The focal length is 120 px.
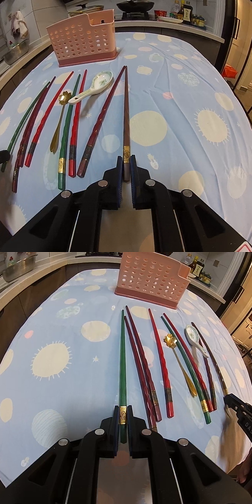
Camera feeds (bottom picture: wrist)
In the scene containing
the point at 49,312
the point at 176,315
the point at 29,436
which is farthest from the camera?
the point at 176,315

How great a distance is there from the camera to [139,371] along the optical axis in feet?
0.53

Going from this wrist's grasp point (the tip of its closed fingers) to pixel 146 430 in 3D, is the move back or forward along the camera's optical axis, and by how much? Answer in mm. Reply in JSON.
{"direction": "back", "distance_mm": 55}

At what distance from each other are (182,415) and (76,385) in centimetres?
14.5

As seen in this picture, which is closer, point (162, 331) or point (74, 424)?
point (74, 424)

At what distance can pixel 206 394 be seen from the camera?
16.5cm

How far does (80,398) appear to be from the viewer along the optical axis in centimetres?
13.2

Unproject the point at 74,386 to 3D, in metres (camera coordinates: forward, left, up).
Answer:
(0.136, 0.063, -0.011)

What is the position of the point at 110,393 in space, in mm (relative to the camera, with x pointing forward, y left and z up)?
(142, 19, -19)

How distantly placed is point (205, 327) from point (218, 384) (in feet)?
0.66

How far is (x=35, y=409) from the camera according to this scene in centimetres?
11.2

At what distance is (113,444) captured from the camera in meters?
0.07

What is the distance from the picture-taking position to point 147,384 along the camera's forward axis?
156 millimetres

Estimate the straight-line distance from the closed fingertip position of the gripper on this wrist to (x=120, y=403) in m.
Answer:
0.008

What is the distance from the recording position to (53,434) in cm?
10.5

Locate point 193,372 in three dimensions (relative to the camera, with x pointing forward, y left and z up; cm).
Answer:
(17.9, -11.4, 1.0)

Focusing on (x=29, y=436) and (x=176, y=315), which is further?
(x=176, y=315)

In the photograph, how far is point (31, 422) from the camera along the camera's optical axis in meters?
0.10

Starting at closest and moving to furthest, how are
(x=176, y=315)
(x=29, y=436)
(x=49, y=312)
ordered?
(x=29, y=436), (x=49, y=312), (x=176, y=315)

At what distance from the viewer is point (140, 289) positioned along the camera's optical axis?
0.24 m

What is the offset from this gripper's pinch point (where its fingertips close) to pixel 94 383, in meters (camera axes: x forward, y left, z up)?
(0.013, 0.035, 0.028)

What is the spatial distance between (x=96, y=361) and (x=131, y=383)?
5.6 centimetres

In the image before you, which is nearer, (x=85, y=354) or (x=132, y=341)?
(x=85, y=354)

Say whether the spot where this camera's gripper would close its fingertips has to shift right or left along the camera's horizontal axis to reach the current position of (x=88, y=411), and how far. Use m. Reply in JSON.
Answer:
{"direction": "left", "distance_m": 0.039}

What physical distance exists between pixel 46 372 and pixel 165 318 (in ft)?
0.87

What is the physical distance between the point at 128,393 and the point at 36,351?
0.514ft

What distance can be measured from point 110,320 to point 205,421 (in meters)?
0.24
